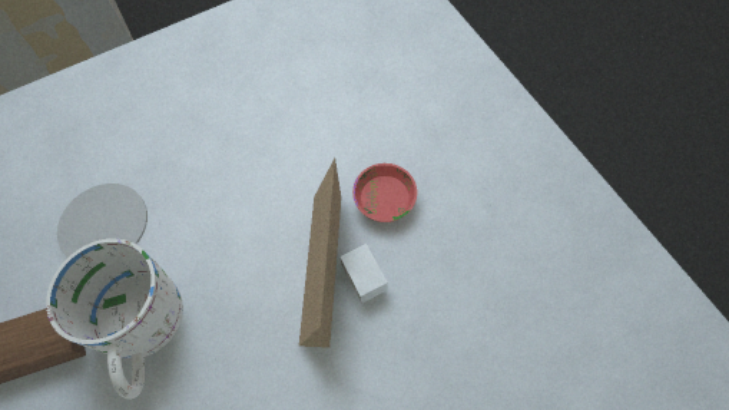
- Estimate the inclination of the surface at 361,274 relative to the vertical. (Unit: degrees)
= 89
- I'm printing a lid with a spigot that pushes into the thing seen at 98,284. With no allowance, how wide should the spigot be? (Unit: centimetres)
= 8.1
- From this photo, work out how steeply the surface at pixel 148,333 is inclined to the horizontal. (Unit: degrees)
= 88
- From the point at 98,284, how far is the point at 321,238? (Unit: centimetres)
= 21.4
